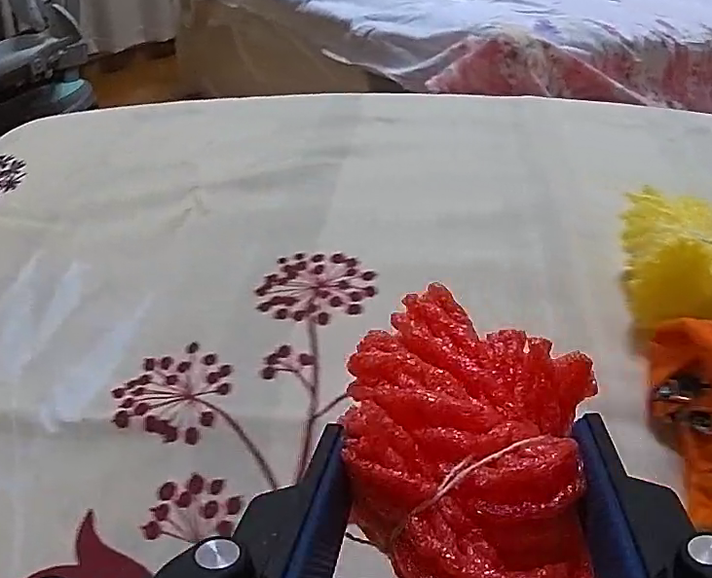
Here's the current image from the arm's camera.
1. What depth does the camera see the spot at 463,291 at (mm)? Number only.
277
2. What depth does the camera see the flowered tablecloth at 113,241 at (mm)? Number only.
325
3. What depth does the camera see the spot at 116,325 at (mm)? Number only.
270
4. What depth does the camera see the spot at 397,249 at (mm)? Number only.
306
